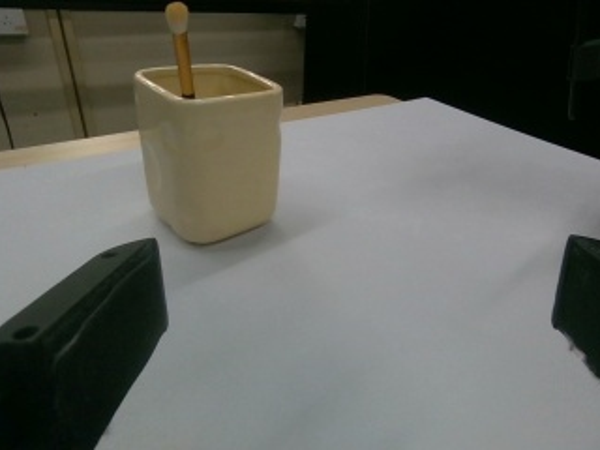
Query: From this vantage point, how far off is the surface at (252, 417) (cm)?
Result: It's roughly 19.7 cm from the lens.
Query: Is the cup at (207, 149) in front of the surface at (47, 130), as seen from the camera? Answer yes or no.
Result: Yes
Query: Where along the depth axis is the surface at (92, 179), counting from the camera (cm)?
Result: Its depth is about 37.7 cm.
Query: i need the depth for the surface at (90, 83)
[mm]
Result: I'd estimate 1369 mm.
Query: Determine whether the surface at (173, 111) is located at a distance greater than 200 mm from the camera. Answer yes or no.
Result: Yes
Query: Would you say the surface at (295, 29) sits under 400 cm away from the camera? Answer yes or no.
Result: Yes
